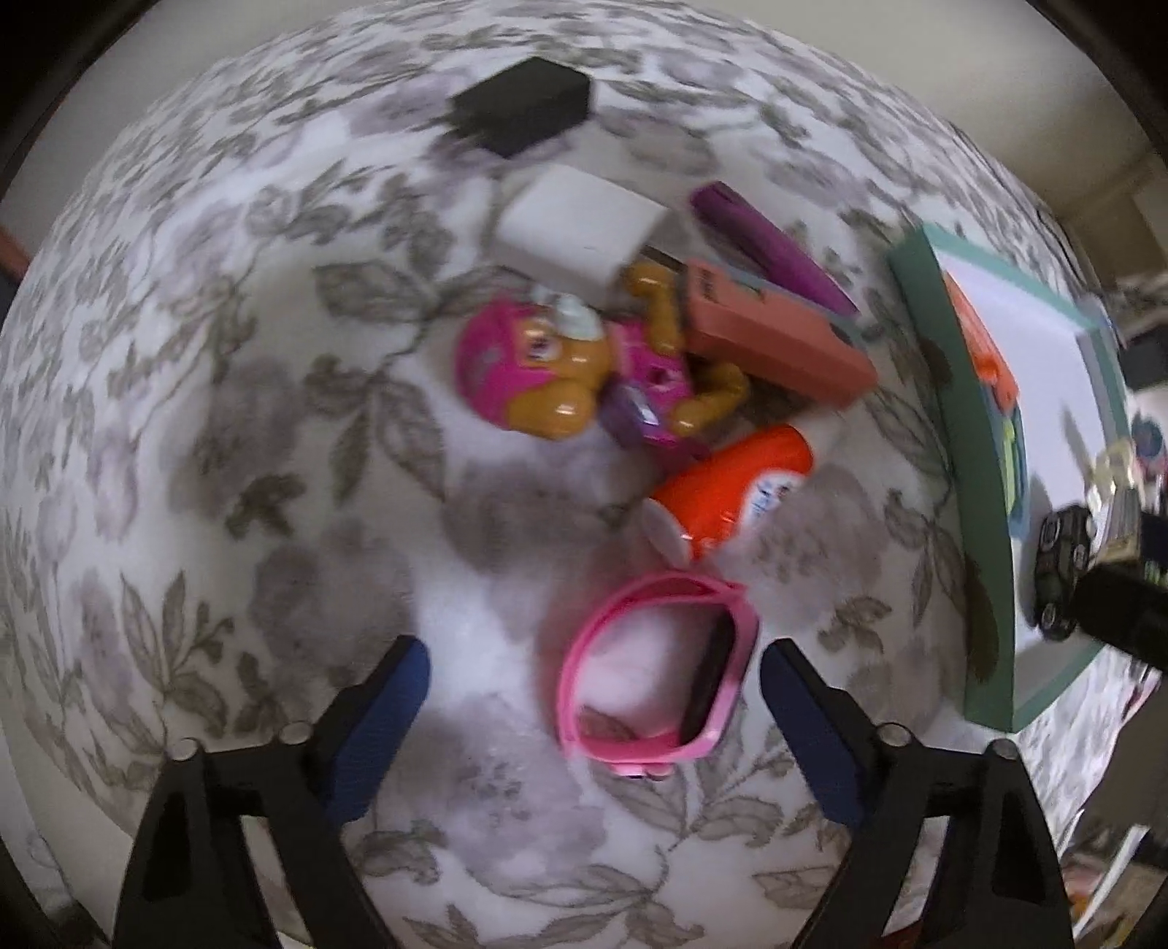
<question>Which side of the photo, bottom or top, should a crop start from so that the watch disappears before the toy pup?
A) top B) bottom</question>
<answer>B) bottom</answer>
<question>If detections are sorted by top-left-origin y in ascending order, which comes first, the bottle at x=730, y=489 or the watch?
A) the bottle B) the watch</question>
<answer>A) the bottle</answer>
